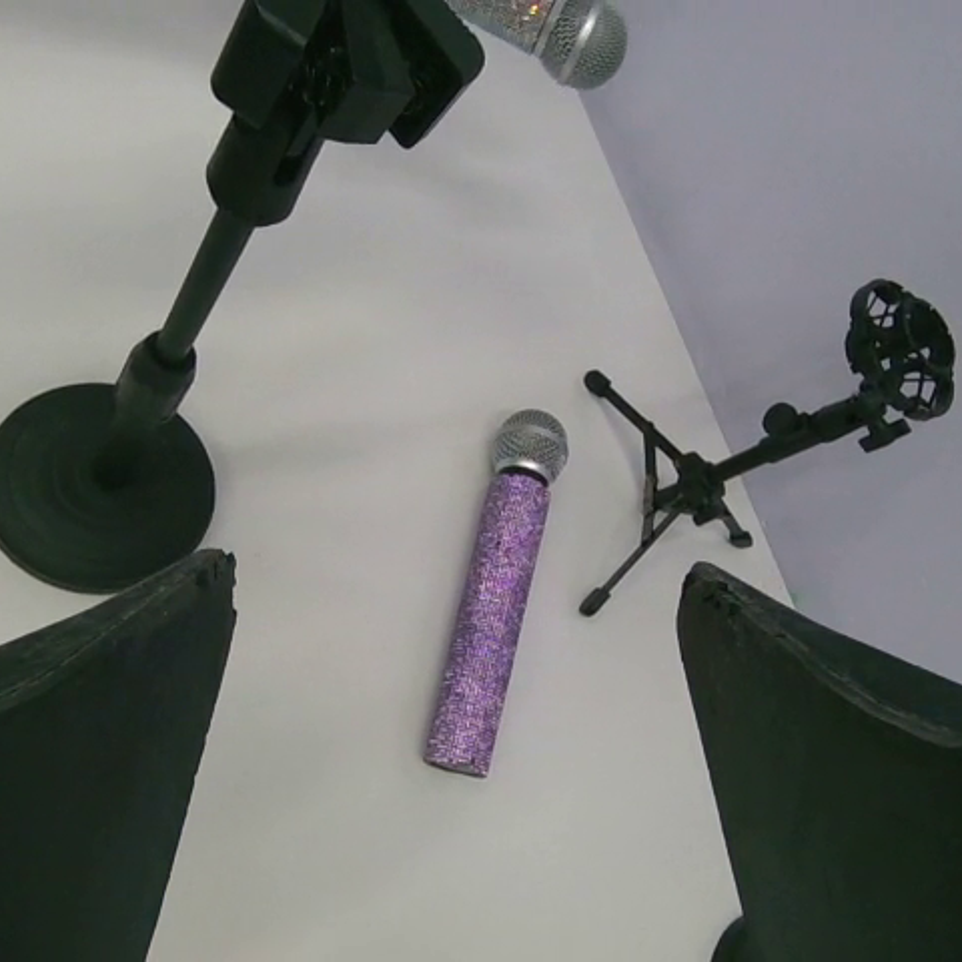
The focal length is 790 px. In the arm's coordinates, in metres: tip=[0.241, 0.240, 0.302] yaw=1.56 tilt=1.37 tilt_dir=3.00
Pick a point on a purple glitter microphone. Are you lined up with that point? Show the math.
Purple glitter microphone: at (532, 451)
Where the gripper would land if lowered straight down: (138, 745)
Offset right in the image ≈ 0.198 m
Offset up in the image ≈ 0.190 m
Image right, in the arm's axes = (cos(yaw), sin(yaw)) = (cos(1.56), sin(1.56)) = (0.011, 1.000)
Image up, in the arm's axes = (-sin(yaw), cos(yaw)) = (-1.000, 0.011)
Move = offset right × image right + offset up × image up = 0.198 × (0.011, 1.000) + 0.190 × (-1.000, 0.011) = (-0.188, 0.200) m
Target = tip + move = (0.241, 0.240) + (-0.188, 0.200) = (0.053, 0.440) m
Distance to move = √((-0.188)² + 0.200²) = 0.274 m
Lined up (within 0.02 m)? 0.274 ≥ 0.02, so no
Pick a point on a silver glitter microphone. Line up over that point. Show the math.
Silver glitter microphone: at (576, 39)
Where the gripper would land if lowered straight down: (138, 745)
Offset right in the image ≈ 0.124 m
Offset up in the image ≈ 0.358 m
Image right, in the arm's axes = (cos(yaw), sin(yaw)) = (cos(1.56), sin(1.56)) = (0.011, 1.000)
Image up, in the arm's axes = (-sin(yaw), cos(yaw)) = (-1.000, 0.011)
Move = offset right × image right + offset up × image up = 0.124 × (0.011, 1.000) + 0.358 × (-1.000, 0.011) = (-0.357, 0.128) m
Target = tip + move = (0.241, 0.240) + (-0.357, 0.128) = (-0.116, 0.368) m
Distance to move = √((-0.357)² + 0.128²) = 0.379 m
Lined up to begin with (within 0.02 m)? 0.379 ≥ 0.02, so no
